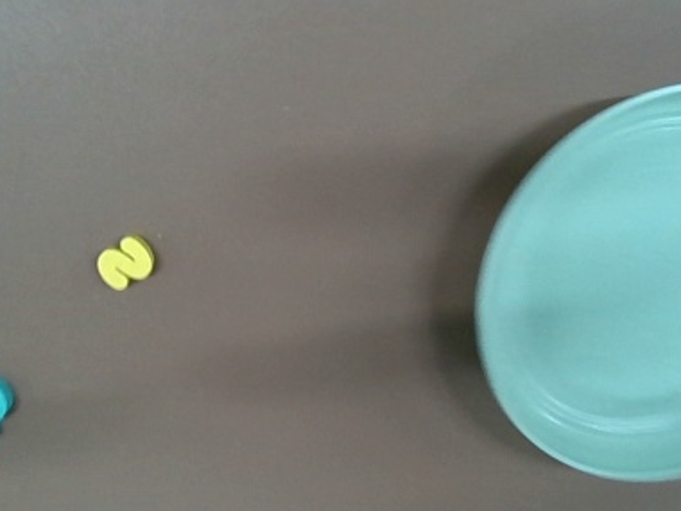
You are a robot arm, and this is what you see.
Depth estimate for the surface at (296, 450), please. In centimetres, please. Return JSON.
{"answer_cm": 36.3}
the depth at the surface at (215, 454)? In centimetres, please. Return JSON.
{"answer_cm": 36.0}
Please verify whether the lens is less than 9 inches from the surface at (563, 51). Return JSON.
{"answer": false}
